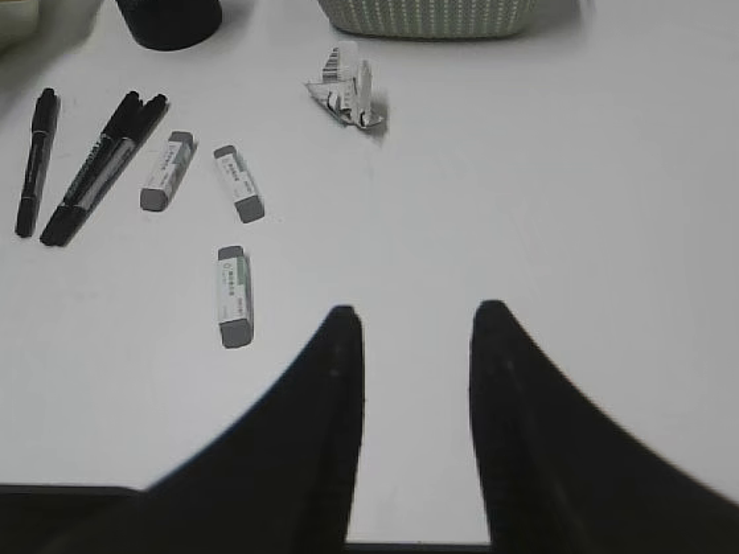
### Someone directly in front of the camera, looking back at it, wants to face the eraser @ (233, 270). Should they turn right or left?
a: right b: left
a

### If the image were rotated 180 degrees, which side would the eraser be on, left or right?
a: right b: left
a

